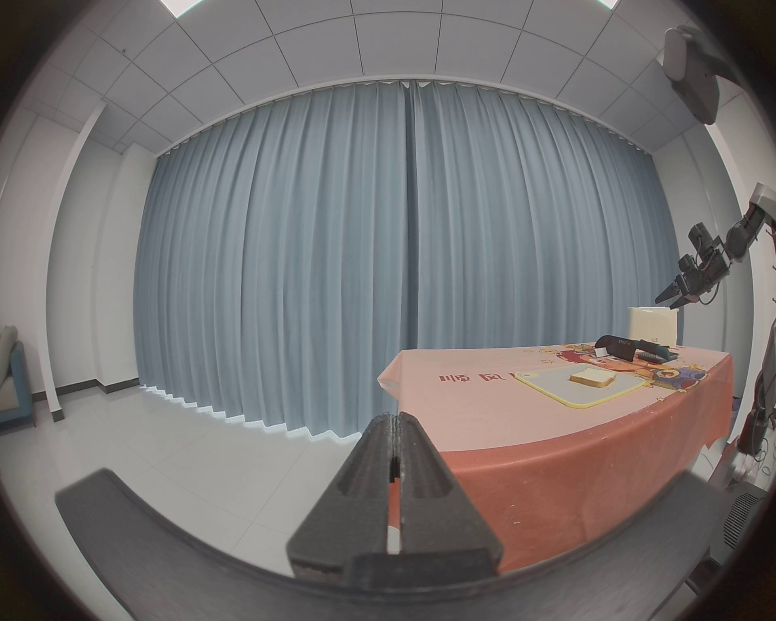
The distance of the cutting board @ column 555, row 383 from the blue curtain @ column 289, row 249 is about 147 cm.
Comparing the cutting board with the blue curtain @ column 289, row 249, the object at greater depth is the blue curtain.
